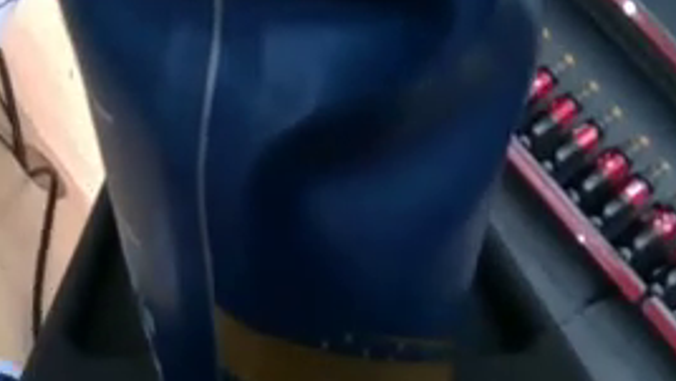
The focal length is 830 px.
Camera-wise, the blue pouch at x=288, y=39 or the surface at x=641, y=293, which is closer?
The blue pouch at x=288, y=39.
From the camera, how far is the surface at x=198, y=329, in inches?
2.4in.
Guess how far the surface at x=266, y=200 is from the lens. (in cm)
5.4cm.
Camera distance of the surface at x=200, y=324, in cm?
6.1cm.
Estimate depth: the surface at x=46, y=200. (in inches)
18.7in.
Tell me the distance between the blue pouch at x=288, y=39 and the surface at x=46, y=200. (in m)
0.458m.
